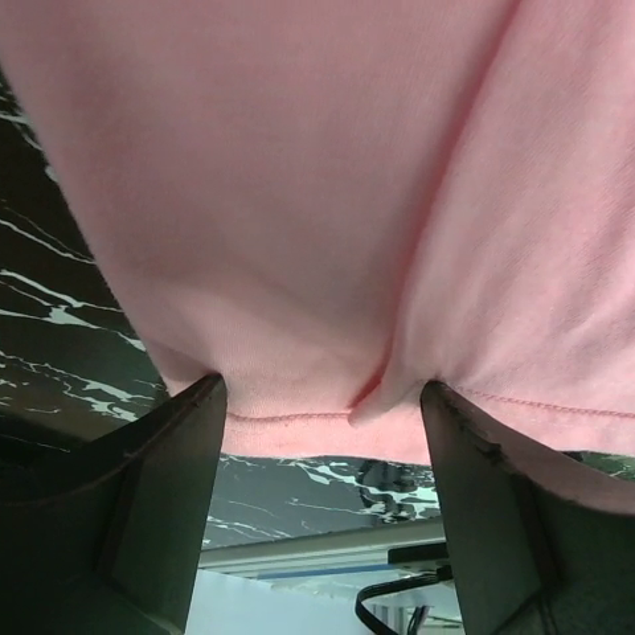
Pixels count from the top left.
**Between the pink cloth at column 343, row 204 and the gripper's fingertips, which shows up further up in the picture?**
The pink cloth at column 343, row 204.

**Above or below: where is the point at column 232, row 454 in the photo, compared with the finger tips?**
Below.

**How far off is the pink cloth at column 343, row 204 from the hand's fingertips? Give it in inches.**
About 2.7 inches.

